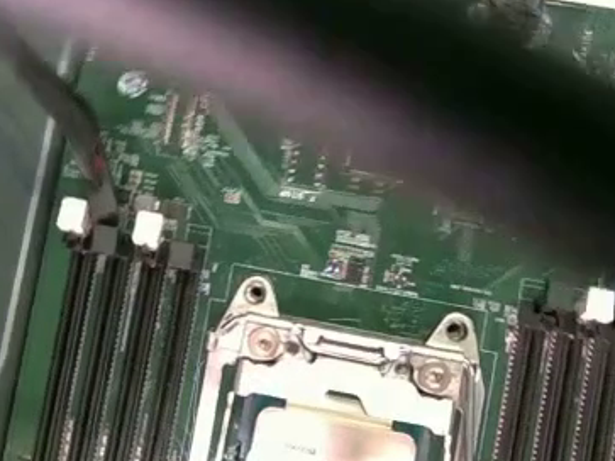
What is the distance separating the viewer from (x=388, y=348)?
0.596 feet

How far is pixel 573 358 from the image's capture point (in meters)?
0.183

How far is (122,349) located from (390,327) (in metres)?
0.075

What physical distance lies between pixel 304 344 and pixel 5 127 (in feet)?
0.313

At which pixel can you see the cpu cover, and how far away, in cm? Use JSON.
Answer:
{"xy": [346, 358], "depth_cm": 18.2}

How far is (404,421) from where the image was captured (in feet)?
0.591

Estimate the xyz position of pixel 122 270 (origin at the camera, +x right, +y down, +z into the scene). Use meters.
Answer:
(-0.051, 0.011, 0.183)

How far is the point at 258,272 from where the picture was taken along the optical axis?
18.9cm

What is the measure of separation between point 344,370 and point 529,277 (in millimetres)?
57

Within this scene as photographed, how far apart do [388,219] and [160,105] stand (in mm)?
73

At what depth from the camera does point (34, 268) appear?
0.186 meters

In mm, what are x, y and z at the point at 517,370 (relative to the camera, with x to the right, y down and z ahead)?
(56, 37, 185)

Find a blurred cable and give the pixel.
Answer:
(229, 12)

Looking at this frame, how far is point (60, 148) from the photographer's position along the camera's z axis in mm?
189

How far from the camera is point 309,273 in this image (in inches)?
7.44

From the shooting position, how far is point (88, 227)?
0.175 meters
